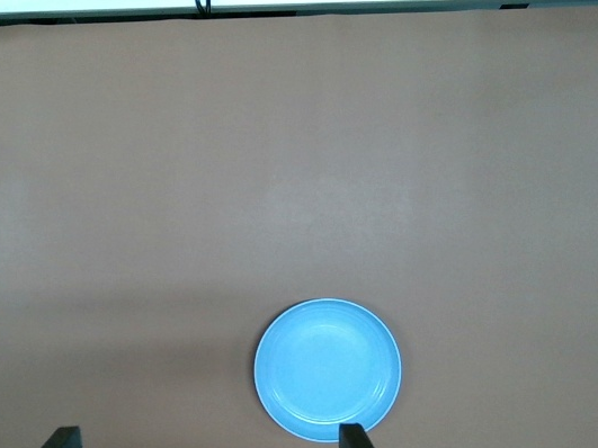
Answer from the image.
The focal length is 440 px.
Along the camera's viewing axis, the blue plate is 0.603m out.
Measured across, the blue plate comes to 0.195m.
